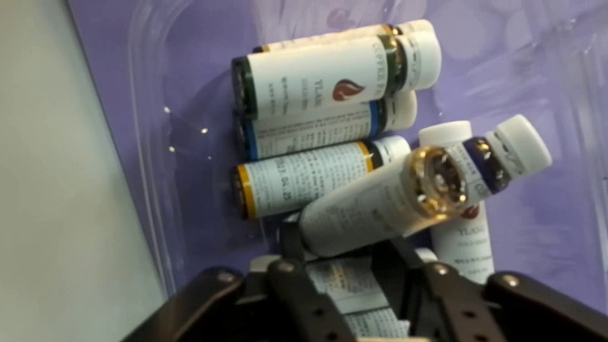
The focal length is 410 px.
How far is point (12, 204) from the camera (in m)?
0.179
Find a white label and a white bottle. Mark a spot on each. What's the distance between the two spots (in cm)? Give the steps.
White label: at (311, 77), depth ≈ 14.9 cm
White bottle: at (461, 234), depth ≈ 16.1 cm
Gap in the image plane ≈ 8.3 cm
Depth gap = 16.1 − 14.9 = 1.2 cm
Total distance = √(gap in the image plane² + depth gap²) = √(8.3² + 1.2²) = 8.4 cm
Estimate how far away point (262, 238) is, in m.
0.190
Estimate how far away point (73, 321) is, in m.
0.183
